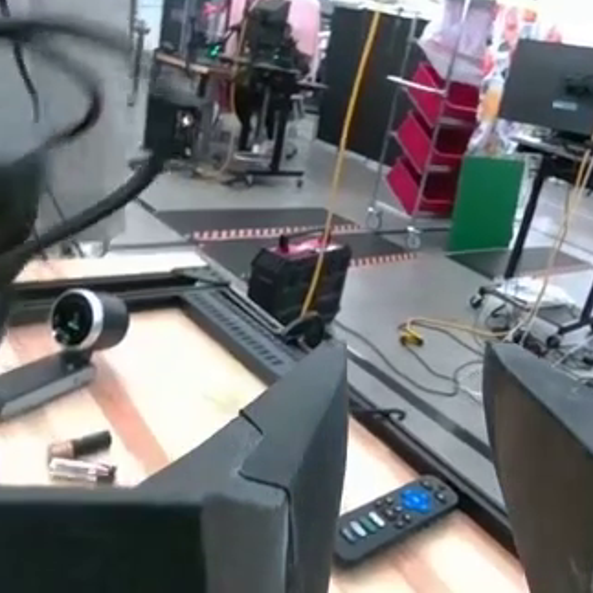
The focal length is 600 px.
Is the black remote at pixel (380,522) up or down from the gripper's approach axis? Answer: Down.
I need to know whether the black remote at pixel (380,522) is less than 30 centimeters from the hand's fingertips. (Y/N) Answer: N.
